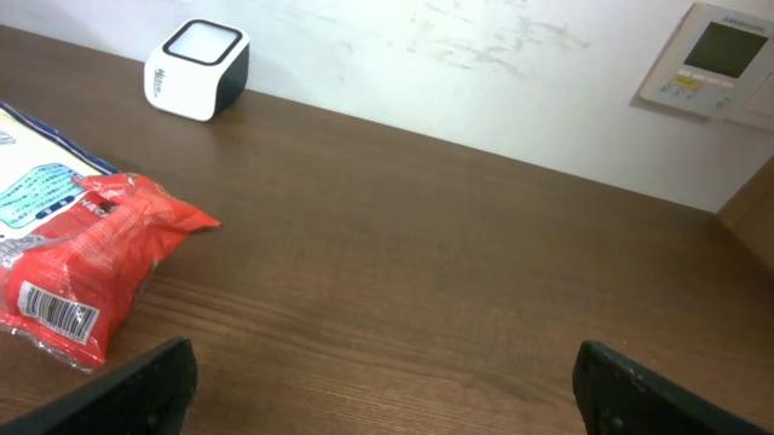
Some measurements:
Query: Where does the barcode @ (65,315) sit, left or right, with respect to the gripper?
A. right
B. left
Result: B.
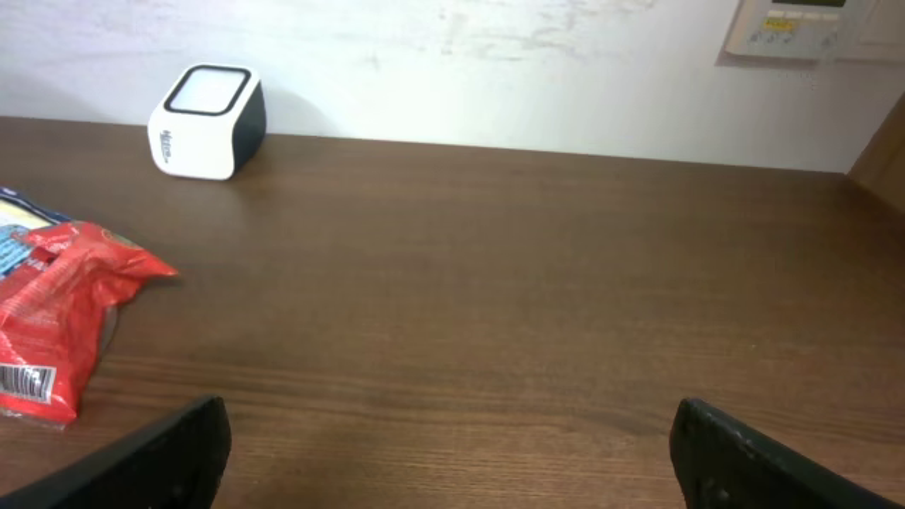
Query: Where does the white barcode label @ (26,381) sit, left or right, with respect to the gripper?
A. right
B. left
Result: B.
